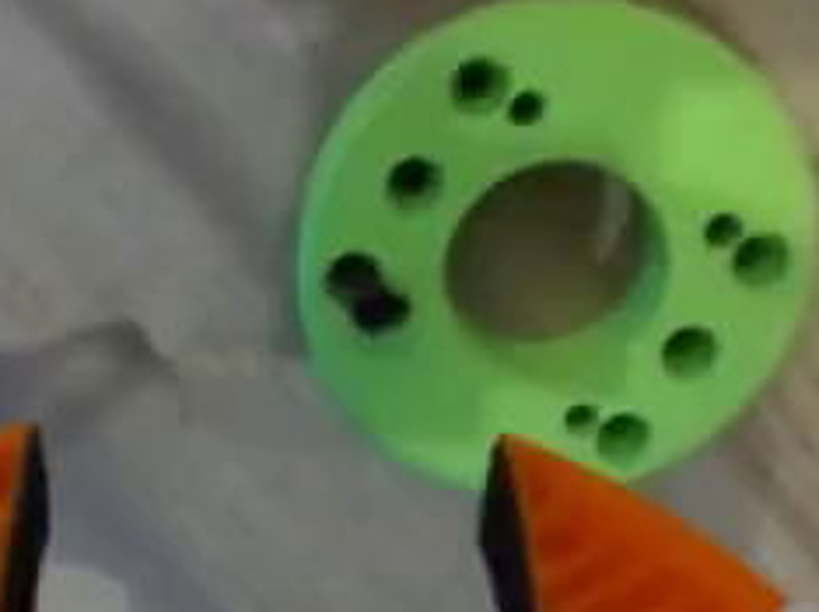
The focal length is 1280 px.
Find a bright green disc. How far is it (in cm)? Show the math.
Location: (572, 78)
Endpoints: (302, 241), (817, 241)
Size in pixels = 817 - 302 = 515 px
Real size ≈ 8.8 cm
Distance from the camera = focal length × real size / size in pixels = 1280 × 8.8 / 515 = 21.9 cm
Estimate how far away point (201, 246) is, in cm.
24.4
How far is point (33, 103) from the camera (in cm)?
23.6
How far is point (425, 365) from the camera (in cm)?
23.0
